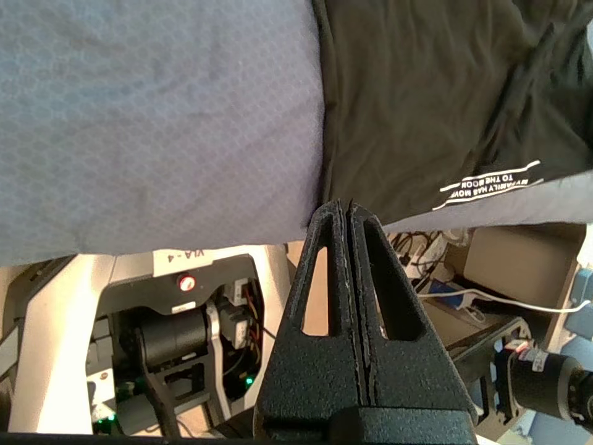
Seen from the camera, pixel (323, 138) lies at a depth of 0.306m.
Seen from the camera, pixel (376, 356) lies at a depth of 0.077m.
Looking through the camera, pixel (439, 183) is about 0.420m away.
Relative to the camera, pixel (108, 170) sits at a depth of 0.231m.
